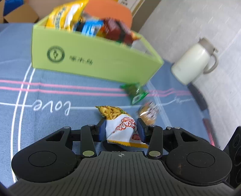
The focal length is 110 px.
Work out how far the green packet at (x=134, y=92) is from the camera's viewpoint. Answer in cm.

23.7 centimeters

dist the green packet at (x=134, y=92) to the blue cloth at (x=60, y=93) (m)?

0.147 meters

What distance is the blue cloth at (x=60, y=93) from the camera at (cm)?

17.6 centimeters

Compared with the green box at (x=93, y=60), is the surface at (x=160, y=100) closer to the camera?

no

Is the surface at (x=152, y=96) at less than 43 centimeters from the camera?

yes

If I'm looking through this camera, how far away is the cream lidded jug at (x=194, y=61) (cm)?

43.6 centimeters

